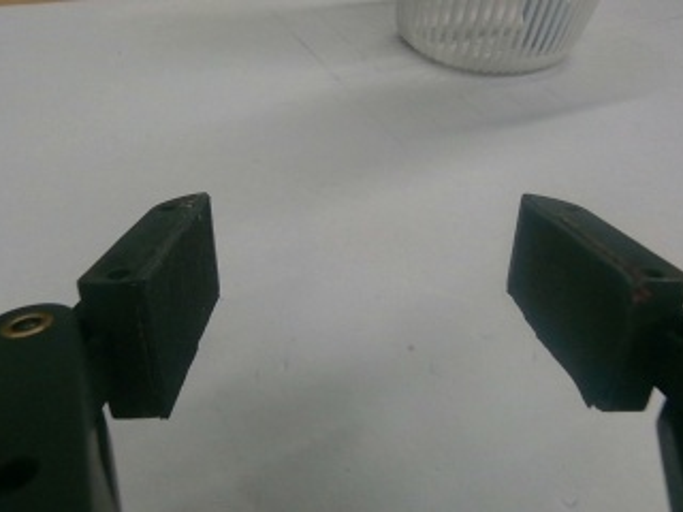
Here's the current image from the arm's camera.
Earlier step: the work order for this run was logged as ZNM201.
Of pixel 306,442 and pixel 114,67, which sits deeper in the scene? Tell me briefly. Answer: The more distant is pixel 114,67.
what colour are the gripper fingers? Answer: Black, or very dark
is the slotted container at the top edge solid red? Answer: No, it's white.
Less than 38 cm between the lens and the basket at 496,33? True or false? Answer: True
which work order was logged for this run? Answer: The work order logged for this run was ZNM201.
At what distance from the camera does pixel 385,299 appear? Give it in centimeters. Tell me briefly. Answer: Approximately 17.0 cm.
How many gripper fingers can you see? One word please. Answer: Two
